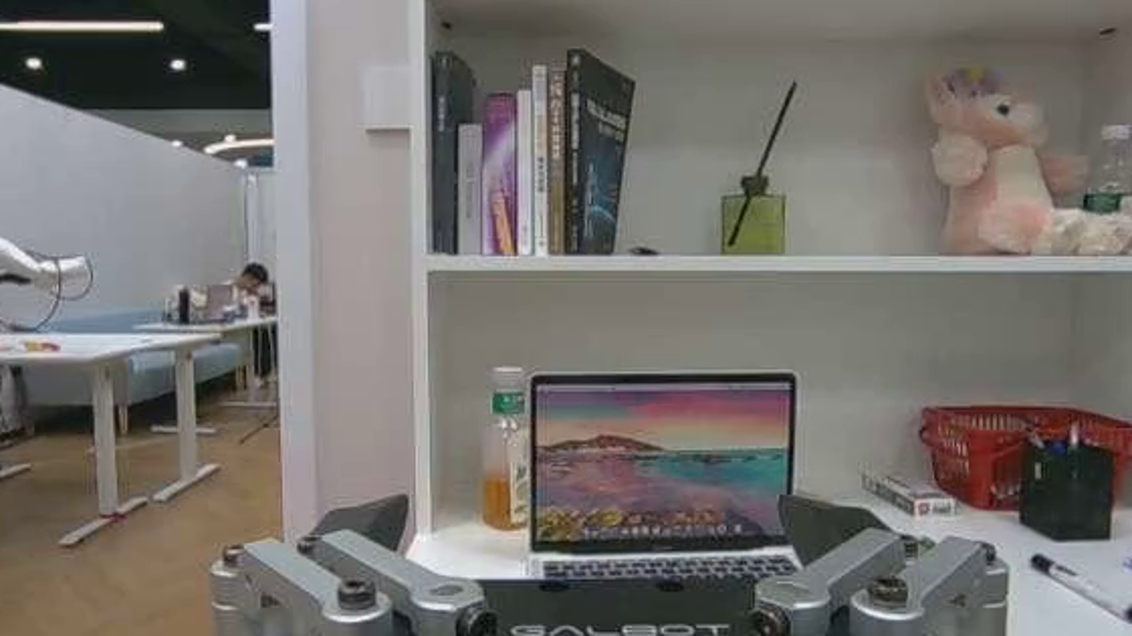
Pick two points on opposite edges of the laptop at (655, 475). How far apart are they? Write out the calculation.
Real size ≈ 29.5 cm
Edge pixels: (531, 475), (791, 475)
Apparent size = 791 - 531 = 260 px
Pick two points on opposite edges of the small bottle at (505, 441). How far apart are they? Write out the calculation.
Real size ≈ 20.1 cm
Edge pixels: (505, 368), (505, 527)
Apparent size = 527 - 368 = 159 px
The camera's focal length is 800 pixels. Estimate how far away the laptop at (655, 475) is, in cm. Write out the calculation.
Depth = focal length * real size / apparent size = 800 * 29.5 / 260 = 90.8 cm
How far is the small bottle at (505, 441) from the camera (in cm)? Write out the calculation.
Depth = focal length * real size / apparent size = 800 * 20.1 / 159 = 101.1 cm
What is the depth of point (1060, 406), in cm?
123.2
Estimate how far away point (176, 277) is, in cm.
635.6
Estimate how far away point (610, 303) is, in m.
1.213
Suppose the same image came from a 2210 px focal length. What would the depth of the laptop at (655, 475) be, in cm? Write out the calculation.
Depth = focal length * real size / apparent size = 2210 * 29.5 / 260 = 250.8 cm
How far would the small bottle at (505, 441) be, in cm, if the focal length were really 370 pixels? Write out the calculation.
Depth = focal length * real size / apparent size = 370 * 20.1 / 159 = 46.8 cm
